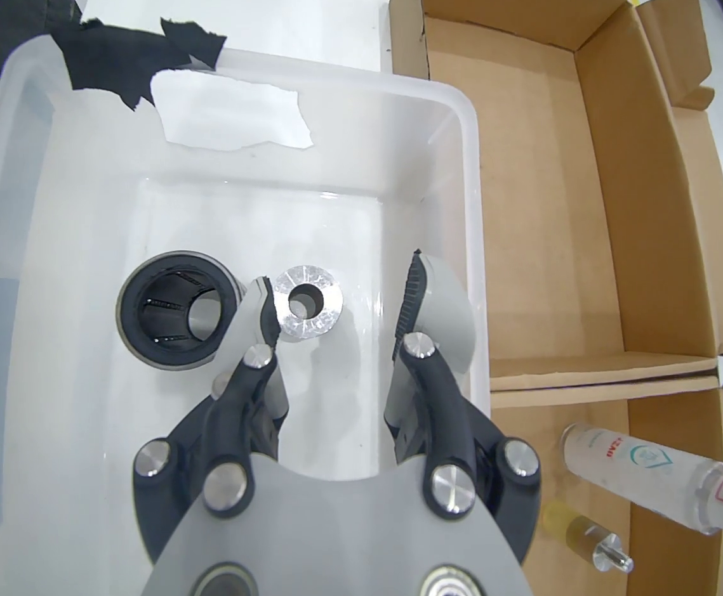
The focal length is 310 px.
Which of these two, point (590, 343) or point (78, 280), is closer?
point (78, 280)

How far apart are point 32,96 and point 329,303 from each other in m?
0.153

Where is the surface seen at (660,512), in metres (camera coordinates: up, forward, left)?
(-0.126, 0.167, -0.174)

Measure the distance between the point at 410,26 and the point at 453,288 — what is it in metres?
0.205

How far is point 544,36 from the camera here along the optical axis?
27.0cm

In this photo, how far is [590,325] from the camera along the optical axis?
25.4cm

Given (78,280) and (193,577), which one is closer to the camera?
(193,577)

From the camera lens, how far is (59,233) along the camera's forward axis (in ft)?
0.449

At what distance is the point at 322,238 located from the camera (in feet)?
0.703

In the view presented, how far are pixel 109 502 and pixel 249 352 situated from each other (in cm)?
17.6

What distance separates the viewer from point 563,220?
0.852 ft

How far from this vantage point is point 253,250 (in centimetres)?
20.3

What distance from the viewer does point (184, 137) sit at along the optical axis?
15.8cm

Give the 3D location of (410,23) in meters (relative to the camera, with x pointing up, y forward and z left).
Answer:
(0.191, 0.193, -0.034)

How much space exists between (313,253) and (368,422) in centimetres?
12.2

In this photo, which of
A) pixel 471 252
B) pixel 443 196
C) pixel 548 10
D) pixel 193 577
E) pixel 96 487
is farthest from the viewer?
pixel 548 10

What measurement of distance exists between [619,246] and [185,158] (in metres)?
0.352

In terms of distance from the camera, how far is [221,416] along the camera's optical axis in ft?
0.237

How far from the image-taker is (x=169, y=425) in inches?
7.21

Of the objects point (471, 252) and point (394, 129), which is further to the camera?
point (394, 129)

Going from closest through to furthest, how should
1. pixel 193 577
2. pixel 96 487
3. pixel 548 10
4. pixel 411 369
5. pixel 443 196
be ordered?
pixel 193 577 → pixel 411 369 → pixel 443 196 → pixel 96 487 → pixel 548 10

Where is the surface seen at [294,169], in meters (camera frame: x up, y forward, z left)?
(0.084, 0.192, 0.045)

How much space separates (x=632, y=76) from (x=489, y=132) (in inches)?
5.55
